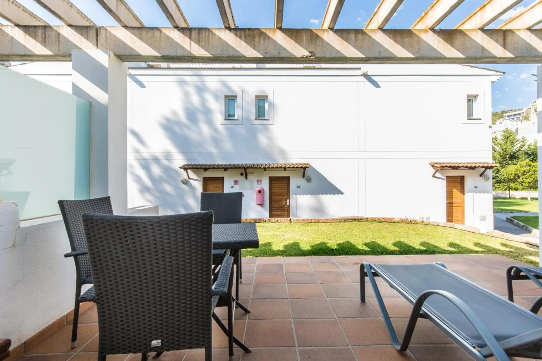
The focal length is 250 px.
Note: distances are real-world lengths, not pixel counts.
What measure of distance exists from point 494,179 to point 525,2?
30.2 m

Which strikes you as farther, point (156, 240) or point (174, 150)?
point (174, 150)

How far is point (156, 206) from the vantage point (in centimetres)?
431

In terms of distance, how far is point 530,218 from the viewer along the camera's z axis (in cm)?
1264

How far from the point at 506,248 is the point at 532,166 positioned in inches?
1083

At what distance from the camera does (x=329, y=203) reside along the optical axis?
10.4 m

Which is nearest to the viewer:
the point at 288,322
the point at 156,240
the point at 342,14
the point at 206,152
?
the point at 156,240

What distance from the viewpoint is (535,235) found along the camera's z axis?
9.21 metres

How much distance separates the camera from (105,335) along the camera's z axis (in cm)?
133

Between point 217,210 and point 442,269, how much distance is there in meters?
2.76

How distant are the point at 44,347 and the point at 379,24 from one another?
4.69 m

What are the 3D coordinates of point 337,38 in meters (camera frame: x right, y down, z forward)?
(0.85, -1.83, 3.11)

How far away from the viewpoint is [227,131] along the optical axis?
1028 cm

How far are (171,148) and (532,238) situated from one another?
1217 centimetres

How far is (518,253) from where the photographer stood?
179 inches

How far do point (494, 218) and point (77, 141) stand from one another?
17292mm

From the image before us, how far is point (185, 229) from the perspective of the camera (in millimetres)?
1276

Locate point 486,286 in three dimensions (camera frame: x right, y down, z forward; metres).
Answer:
(2.70, 1.33, 3.09)

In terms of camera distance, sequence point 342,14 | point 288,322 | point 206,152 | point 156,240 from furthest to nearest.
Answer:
point 206,152
point 342,14
point 288,322
point 156,240

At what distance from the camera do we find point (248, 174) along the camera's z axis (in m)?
10.4

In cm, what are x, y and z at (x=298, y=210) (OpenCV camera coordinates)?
(115, 126, 1052)

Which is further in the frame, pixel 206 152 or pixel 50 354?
pixel 206 152
